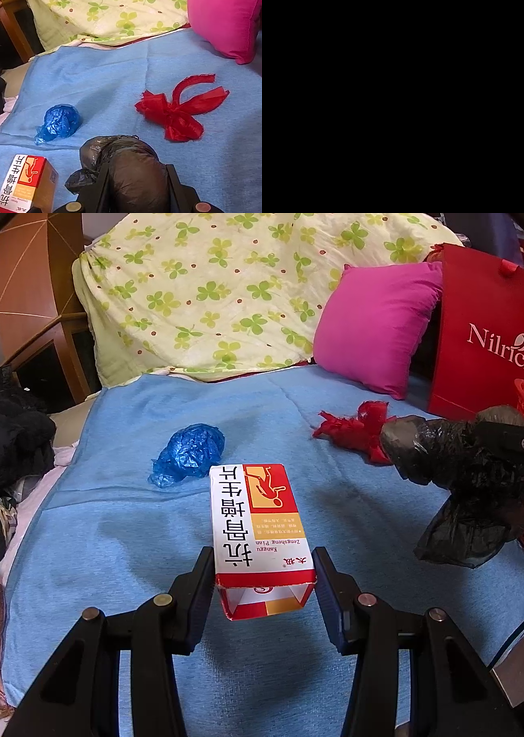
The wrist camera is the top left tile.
Q: What distance separates point 35,6 from the camera?
A: 977 millimeters
Q: Say the depth of the crumpled black plastic bag @ 136,189.
A: 97 millimeters
Q: Which is closer: the red plastic bow @ 175,110, the blue plastic wad @ 59,123?
A: the red plastic bow
